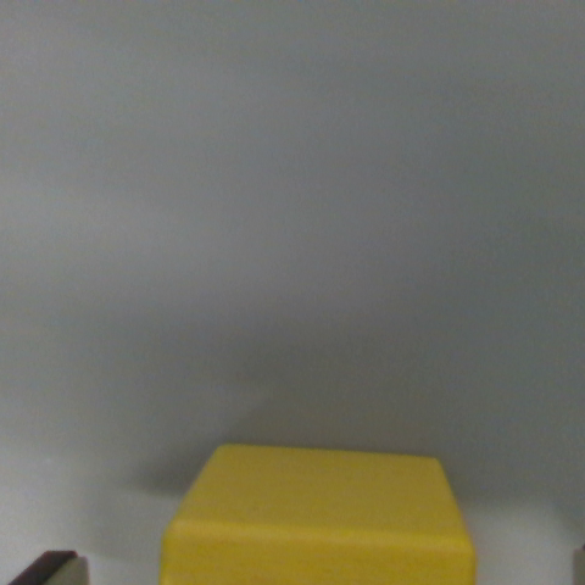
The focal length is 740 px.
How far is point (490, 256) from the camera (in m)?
0.143
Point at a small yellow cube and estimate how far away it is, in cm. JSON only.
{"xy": [271, 514], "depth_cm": 10.8}
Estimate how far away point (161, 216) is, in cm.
14.3
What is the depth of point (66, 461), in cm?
14.6
